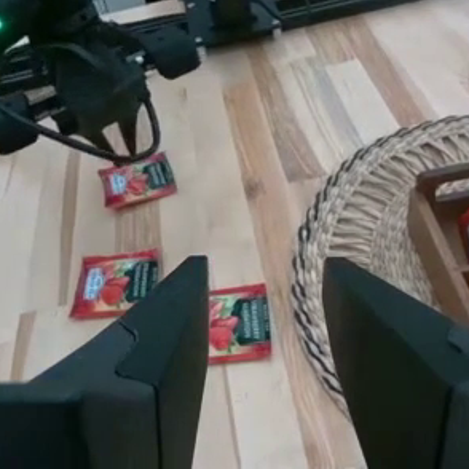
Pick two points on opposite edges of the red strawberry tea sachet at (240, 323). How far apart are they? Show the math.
Real size ≈ 6.1 cm
Edges: (240, 287), (240, 359)
Size in the image = 359 - 287 = 72 px
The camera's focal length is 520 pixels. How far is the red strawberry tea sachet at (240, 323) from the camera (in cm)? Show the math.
Distance from the camera = focal length · real size / size in the image = 520 · 6.1 / 72 = 44.1 cm
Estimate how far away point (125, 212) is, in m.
0.529
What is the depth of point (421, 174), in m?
0.407
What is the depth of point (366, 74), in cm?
62.2
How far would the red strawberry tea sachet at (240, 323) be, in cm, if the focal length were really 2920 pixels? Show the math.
Distance from the camera = focal length · real size / size in the image = 2920 · 6.1 / 72 = 247.4 cm
